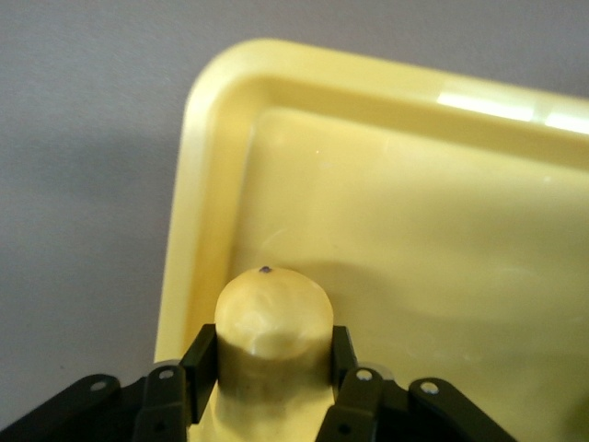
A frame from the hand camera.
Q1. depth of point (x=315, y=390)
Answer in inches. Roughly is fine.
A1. 6 in

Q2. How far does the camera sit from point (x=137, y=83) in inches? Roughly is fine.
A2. 8 in

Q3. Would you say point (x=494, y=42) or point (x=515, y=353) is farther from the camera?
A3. point (x=515, y=353)

